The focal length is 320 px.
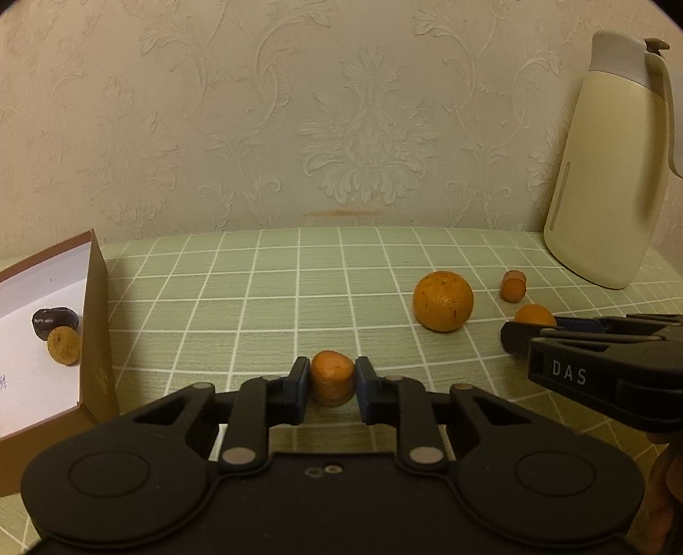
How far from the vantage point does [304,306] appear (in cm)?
22.2

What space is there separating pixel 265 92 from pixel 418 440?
305 millimetres

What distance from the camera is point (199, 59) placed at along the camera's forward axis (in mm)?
224

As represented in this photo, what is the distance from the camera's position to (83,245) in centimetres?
22.7

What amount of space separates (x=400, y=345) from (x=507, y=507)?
0.155m

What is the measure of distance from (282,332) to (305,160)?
18.6 cm

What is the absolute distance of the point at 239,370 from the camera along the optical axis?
175 mm

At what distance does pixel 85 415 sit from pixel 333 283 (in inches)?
7.50

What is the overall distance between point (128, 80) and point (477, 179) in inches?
15.67

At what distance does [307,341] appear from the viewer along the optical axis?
19.6 centimetres

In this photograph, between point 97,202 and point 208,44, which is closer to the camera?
point 208,44

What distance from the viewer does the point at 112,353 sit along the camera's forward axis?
17.7 cm

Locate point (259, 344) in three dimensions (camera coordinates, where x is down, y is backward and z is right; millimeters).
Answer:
(34, -193, -47)

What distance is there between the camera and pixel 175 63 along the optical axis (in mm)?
222

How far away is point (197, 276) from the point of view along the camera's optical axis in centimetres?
25.0

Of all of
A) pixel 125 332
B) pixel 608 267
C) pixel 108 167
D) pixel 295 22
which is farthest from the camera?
pixel 108 167

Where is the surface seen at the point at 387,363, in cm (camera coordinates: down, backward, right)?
(4.4, -18.2, 3.1)

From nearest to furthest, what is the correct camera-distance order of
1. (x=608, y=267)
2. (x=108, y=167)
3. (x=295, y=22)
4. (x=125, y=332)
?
(x=125, y=332) → (x=295, y=22) → (x=608, y=267) → (x=108, y=167)

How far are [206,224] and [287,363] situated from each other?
0.220m

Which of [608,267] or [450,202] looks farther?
[450,202]

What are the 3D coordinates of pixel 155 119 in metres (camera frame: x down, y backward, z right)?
(-0.174, -0.253, -0.184)

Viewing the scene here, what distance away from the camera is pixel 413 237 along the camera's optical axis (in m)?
0.305
